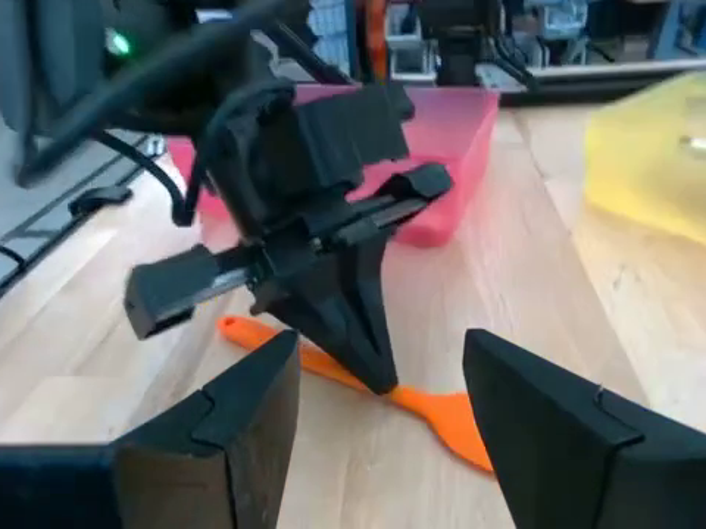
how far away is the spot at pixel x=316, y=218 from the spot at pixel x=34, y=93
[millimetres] 120 millimetres
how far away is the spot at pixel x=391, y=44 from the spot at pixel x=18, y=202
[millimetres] 2027 millimetres
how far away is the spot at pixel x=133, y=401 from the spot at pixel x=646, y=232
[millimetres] 359 millimetres
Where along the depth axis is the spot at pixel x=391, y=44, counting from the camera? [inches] 84.5 inches
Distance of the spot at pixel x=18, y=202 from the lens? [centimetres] 236.9 centimetres
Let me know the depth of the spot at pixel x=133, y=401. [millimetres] 249 millimetres
